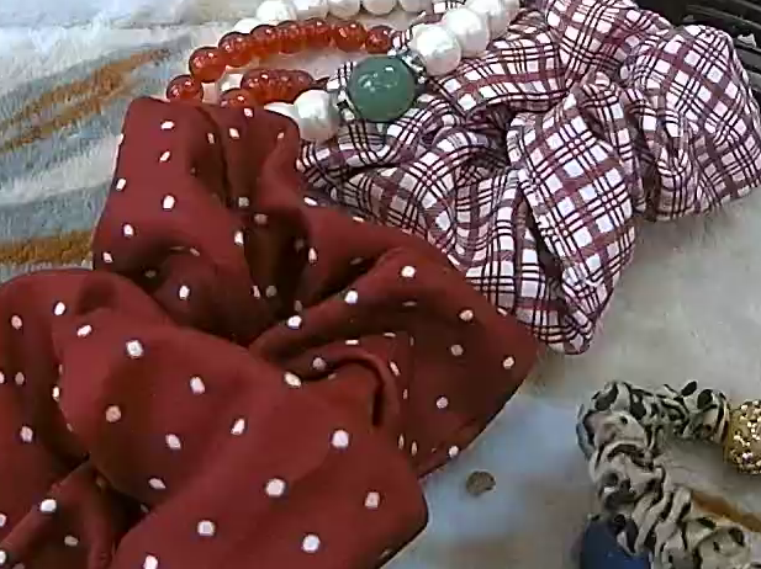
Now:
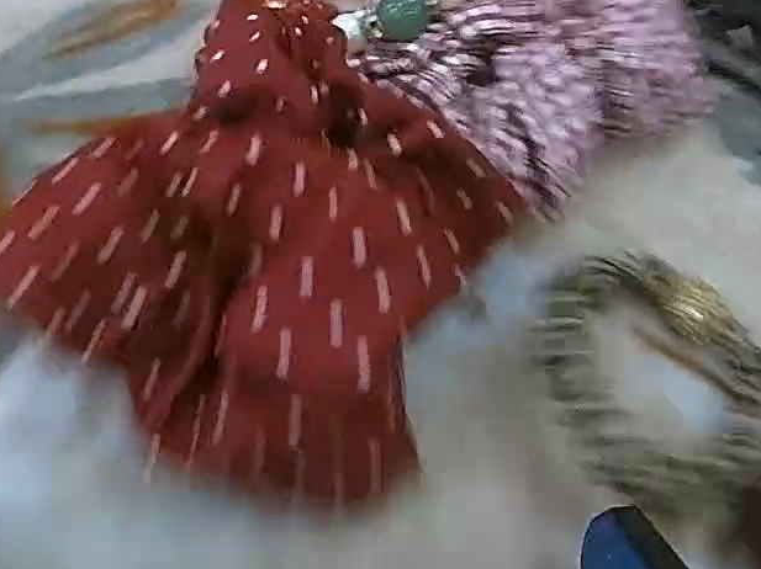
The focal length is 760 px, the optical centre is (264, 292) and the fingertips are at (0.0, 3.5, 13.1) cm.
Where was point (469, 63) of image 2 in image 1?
[467, 145]
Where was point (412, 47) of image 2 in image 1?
[394, 130]
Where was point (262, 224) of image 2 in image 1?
[157, 437]
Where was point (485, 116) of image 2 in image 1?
[489, 216]
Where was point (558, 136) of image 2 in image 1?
[580, 240]
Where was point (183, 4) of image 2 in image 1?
[130, 81]
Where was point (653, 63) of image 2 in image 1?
[697, 125]
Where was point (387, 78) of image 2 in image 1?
[364, 172]
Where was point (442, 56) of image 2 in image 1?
[432, 138]
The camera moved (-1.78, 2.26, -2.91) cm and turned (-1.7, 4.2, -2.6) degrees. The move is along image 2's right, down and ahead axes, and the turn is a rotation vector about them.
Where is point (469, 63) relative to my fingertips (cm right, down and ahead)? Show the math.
In image 1: (467, 145)
Lens distortion: too large to triangulate
Depth by eye ≈ 15.7 cm
Right of the camera ≈ 4.5 cm
Down from the camera ≈ -5.0 cm
From the fingertips = (right, down, depth) - fingertips = (4.5, -5.0, 15.7) - (0.0, 3.5, 13.1) = (4.5, -8.5, 2.6) cm
Would closing now pinch that exact spot? no
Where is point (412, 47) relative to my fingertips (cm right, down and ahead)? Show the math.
In image 1: (394, 130)
Lens distortion: small
With the camera's turn undone = (394, 130) rotated by (1.7, -4.2, 2.6) degrees = (346, 113)
Parallax in x = 346 - 412 = -66 px
Pixels from centre = 346 - 264 = 82 px
Depth = (focal length * move right - pixels from centre * move ahead) / parallax = (760 * (-1.78) - 82 * (-2.91)) / (-66) = (-1352.8 - (-238.62)) / (-66) = -1114.18 / (-66) = 16.9 cm
Right of the camera ≈ 3.4 cm
Down from the camera ≈ -5.7 cm
From the fingertips = (right, down, depth) - fingertips = (3.4, -5.7, 16.9) - (0.0, 3.5, 13.1) = (3.4, -9.2, 3.8) cm
Would closing now pinch that exact spot? no
